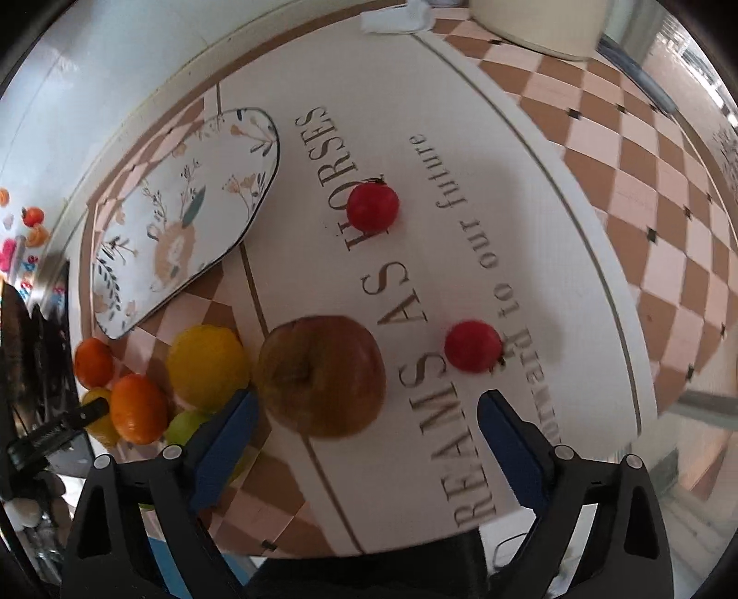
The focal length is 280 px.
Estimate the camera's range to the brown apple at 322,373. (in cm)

Looks like 12.1 centimeters.

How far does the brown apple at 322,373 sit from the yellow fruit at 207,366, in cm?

~8.0 centimeters

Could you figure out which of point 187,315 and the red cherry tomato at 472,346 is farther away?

Point 187,315 sits farther back.

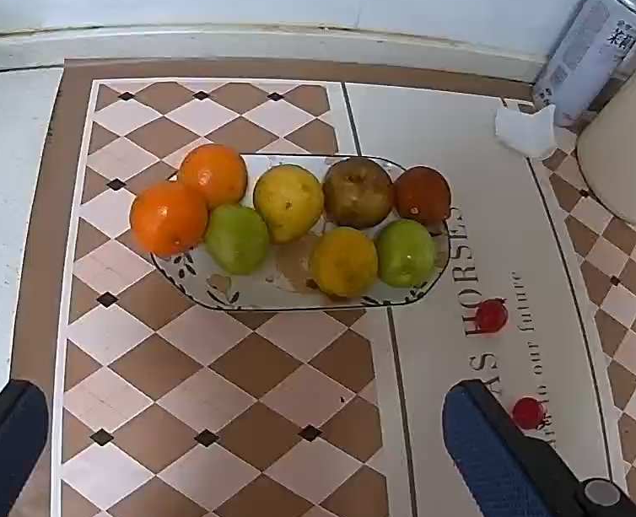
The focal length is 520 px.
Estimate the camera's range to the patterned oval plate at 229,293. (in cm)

Looks like 43.4 centimeters.

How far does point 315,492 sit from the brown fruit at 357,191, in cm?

~25.3 centimeters

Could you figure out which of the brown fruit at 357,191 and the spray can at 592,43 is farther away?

The spray can sits farther back.

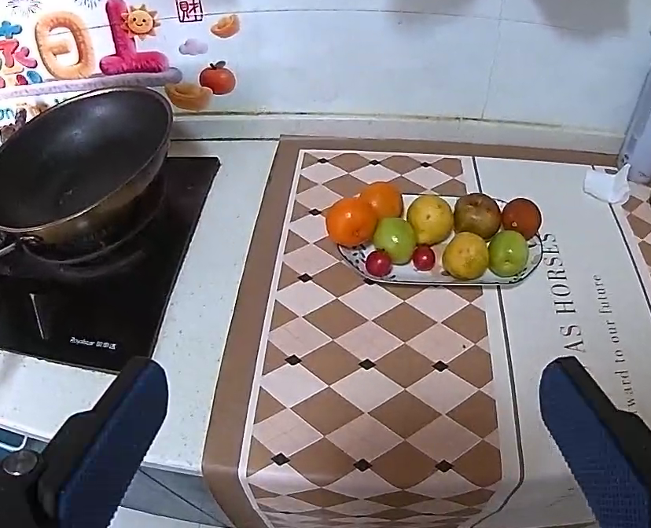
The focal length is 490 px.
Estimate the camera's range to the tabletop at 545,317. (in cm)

Looks like 56.2 centimeters.

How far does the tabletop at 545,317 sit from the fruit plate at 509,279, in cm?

~6.9 centimeters

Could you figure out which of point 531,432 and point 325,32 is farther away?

Point 325,32 sits farther back.

